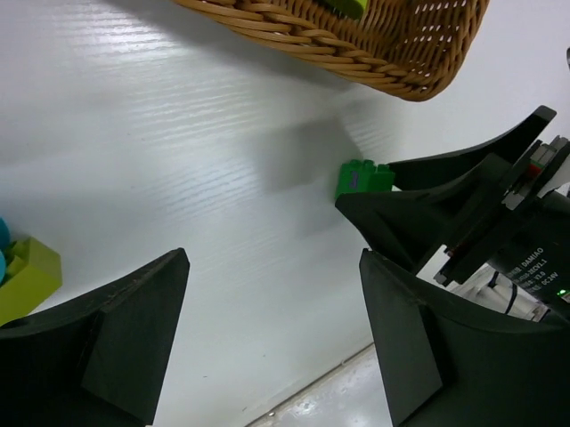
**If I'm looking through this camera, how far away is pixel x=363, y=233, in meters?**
0.252 meters.

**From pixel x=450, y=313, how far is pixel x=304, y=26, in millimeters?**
141 millimeters.

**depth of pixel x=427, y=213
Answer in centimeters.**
20.1 centimeters.

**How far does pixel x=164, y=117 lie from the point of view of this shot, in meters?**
0.199 meters.

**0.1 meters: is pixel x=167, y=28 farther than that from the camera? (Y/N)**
Y.

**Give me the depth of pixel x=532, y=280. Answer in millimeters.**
191 millimeters.

